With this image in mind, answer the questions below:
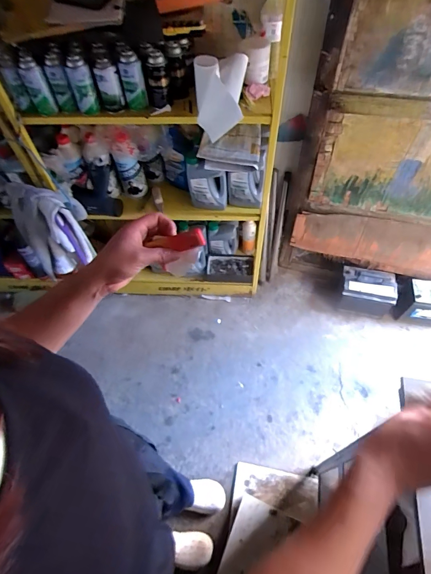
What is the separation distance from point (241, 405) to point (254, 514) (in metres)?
0.408

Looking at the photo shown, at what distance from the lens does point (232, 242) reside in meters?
1.703

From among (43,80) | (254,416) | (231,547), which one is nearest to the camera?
(43,80)

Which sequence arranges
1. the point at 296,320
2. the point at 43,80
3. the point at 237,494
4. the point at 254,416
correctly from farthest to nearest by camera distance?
the point at 296,320, the point at 254,416, the point at 237,494, the point at 43,80

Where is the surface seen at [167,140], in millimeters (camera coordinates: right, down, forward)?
(-166, -509, 1166)

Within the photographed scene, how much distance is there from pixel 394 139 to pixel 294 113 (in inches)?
14.69

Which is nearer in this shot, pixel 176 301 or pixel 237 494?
pixel 237 494

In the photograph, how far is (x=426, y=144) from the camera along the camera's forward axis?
1.153 m

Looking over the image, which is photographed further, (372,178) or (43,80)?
(372,178)

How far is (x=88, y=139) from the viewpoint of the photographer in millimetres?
1198

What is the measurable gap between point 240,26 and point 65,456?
1.262 metres

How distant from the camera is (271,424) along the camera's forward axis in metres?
1.447

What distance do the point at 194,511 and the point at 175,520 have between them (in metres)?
0.075

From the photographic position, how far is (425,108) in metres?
1.068

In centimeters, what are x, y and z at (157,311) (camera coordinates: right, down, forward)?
(-30.3, 12.9, 176.3)

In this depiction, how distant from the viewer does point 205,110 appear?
964 millimetres

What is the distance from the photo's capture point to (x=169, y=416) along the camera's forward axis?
1.490m

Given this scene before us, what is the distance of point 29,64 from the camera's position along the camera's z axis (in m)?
0.903

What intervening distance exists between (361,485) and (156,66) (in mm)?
1039

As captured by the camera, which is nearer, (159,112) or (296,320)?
(159,112)

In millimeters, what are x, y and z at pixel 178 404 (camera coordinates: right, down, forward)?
(-166, 530, 1516)

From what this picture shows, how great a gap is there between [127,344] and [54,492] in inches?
59.43

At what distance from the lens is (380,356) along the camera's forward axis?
1580mm
